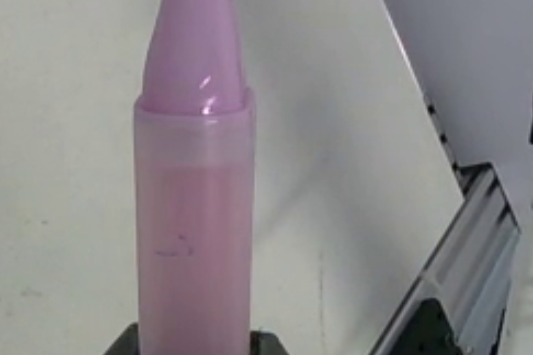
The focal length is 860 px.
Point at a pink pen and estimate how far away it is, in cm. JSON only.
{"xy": [196, 101], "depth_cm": 9.7}
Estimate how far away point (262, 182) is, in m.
0.538
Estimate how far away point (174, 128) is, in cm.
9.8
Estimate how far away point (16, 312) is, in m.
0.388
